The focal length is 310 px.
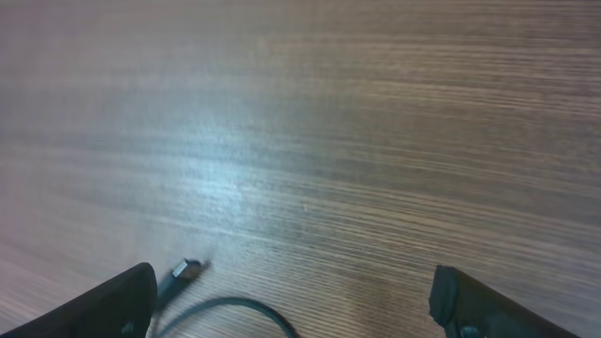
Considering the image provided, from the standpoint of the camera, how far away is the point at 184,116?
23.0 centimetres

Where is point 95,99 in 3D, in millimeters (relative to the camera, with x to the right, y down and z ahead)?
(-176, -59, 260)

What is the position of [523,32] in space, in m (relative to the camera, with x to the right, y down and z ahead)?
(0.129, -0.079, 0.176)

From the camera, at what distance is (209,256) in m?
0.200

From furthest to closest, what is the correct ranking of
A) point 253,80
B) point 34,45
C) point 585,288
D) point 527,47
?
point 34,45 > point 253,80 > point 527,47 > point 585,288

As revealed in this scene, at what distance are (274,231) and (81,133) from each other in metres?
0.194

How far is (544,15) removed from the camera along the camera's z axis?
0.575 ft

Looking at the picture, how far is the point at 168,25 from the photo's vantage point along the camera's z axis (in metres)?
0.255

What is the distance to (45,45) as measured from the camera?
11.57 inches

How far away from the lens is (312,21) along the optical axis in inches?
8.54

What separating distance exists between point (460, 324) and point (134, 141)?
24.1 centimetres

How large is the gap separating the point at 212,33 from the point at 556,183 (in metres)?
0.244

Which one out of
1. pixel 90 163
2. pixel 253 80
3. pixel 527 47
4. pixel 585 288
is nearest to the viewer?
pixel 585 288

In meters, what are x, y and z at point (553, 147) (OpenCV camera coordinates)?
(0.132, -0.011, 0.160)

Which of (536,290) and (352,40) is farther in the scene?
(352,40)

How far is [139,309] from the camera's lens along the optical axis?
0.276 feet

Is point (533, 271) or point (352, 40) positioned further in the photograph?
point (352, 40)

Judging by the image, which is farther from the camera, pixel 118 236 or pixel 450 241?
pixel 118 236

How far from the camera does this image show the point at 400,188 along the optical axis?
0.177 m

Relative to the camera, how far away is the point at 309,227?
18.6 cm

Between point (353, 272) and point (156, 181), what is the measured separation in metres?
0.152

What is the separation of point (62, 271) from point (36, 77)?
18.9cm

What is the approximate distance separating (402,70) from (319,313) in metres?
0.154
